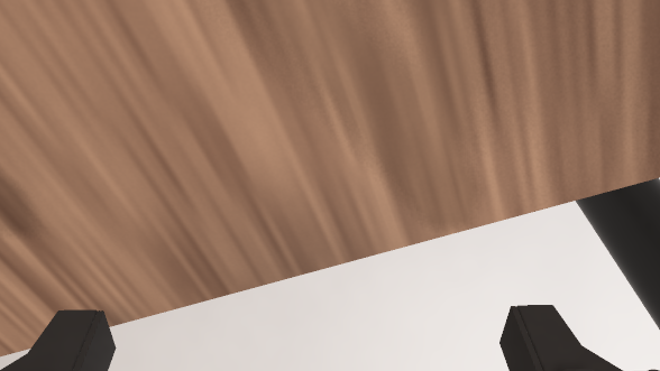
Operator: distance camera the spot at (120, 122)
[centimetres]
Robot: The camera is 11.1 centimetres from the spot at (120, 122).
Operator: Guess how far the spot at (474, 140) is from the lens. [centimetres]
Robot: Looks like 11.7 centimetres.
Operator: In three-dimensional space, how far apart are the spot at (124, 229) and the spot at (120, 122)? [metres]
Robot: Somewhere around 0.029 metres.
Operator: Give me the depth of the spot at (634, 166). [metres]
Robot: Around 0.122 metres.
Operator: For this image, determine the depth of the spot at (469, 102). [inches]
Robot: Roughly 4.4 inches.
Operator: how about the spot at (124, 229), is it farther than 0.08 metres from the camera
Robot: Yes
